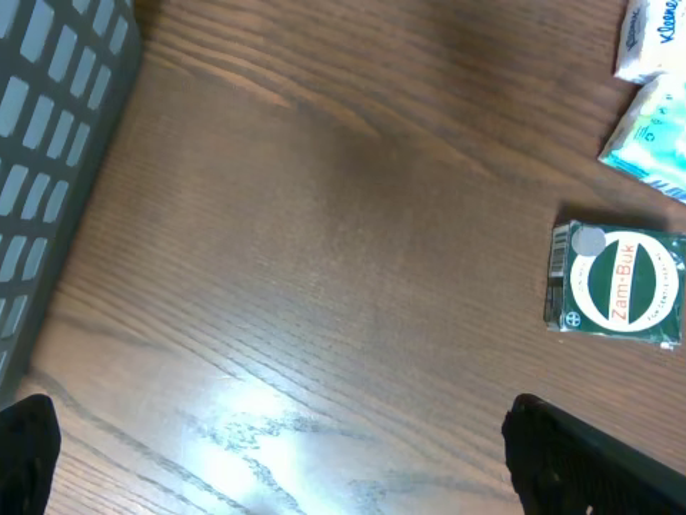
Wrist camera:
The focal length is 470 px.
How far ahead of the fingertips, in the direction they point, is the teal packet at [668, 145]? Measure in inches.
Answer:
7.3 inches.
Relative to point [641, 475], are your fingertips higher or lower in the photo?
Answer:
Higher.
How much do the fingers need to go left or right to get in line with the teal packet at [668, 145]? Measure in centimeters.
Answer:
Right: 21.6 centimeters.
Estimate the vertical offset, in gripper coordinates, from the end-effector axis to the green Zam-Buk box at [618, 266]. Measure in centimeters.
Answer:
Down: 4.5 centimeters.
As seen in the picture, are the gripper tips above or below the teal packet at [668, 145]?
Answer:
Below.
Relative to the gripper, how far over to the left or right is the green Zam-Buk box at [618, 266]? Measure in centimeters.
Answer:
Right: 19.1 centimeters.
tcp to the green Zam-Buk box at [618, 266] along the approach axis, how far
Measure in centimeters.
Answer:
15.8 centimeters.
